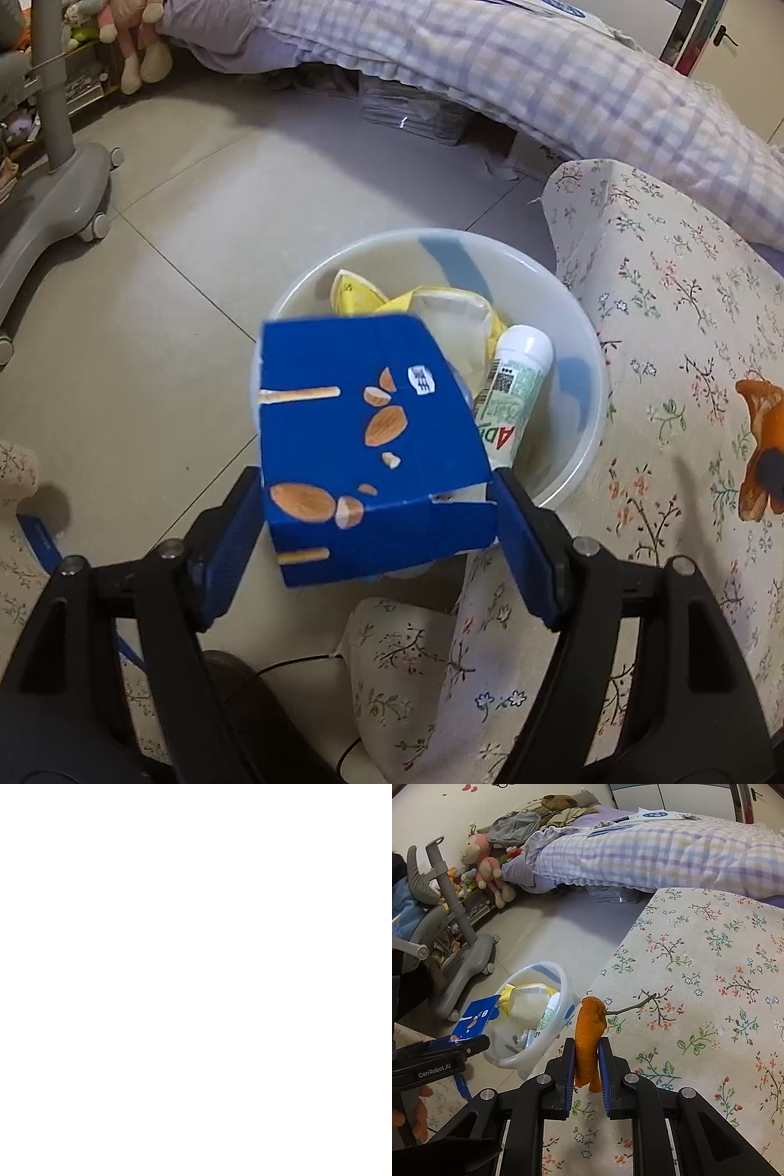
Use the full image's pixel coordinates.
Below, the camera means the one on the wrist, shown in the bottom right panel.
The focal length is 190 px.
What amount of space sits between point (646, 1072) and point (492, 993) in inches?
32.22

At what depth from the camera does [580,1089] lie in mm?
157

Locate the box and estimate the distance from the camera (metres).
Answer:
(475,1019), 0.217 metres

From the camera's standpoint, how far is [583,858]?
572mm

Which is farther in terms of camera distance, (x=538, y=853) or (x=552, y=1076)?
(x=538, y=853)

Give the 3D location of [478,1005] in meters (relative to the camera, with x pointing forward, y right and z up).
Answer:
(0.247, -0.167, -0.035)

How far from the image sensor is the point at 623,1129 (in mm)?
121

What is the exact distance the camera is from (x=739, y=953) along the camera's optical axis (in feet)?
0.614

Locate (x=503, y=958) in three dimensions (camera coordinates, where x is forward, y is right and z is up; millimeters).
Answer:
(939, -458, 123)

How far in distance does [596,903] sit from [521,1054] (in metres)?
0.943

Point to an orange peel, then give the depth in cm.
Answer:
(589, 1031), 10.3 cm

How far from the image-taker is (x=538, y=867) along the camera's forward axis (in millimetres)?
804

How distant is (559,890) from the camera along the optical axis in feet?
3.834

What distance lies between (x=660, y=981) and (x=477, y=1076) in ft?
2.318

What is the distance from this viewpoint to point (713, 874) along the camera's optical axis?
29.1 centimetres

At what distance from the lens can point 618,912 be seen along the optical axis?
0.864 meters

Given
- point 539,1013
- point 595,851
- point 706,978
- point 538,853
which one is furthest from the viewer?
point 538,853

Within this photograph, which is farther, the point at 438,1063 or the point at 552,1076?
the point at 438,1063

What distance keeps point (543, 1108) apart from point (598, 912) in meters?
0.951
